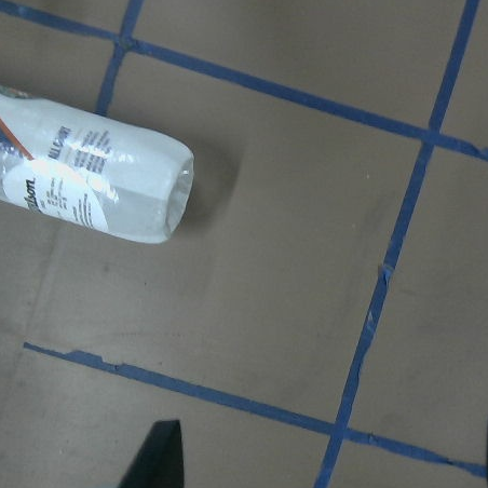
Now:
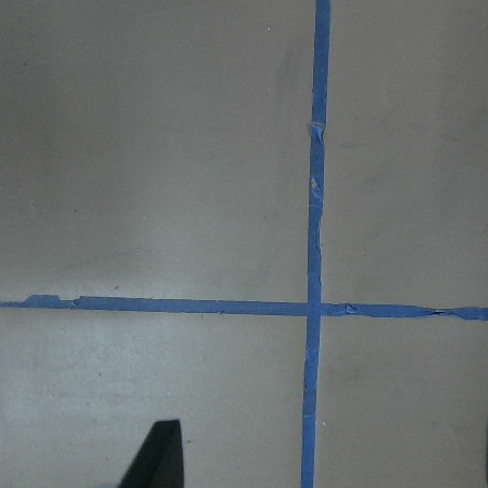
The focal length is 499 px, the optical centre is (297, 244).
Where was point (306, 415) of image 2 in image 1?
out of view
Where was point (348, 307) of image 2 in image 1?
[370, 437]
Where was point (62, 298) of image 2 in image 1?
[104, 360]
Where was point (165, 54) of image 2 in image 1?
[271, 170]
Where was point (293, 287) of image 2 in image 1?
[325, 406]
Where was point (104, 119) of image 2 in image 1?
[198, 210]
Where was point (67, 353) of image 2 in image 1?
[92, 414]
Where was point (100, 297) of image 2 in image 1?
[142, 369]
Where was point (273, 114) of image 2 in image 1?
[351, 248]
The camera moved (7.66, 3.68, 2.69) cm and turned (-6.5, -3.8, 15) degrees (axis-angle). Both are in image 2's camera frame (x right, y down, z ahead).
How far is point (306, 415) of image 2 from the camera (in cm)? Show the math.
Same point in image 1: out of view, so can't triangulate
Depth by eye ≈ 38.4 cm
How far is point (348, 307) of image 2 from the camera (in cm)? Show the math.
Same point in image 1: (370, 437)
Lens distortion: small
Without the rotation = (370, 437) rotated by (6.5, 3.8, -15) degrees = (440, 348)
Shift in x = 440 - 348 = 92 px
Pixels from centre = 440 - 297 = 143 px
Depth = (focal length × move right - pixels from centre × move ahead) / shift = (499 × 7.66 - 143 × 2.69) / 92 = (3822.34 - 384.67) / 92 = 3437.67 / 92 = 37.4 cm
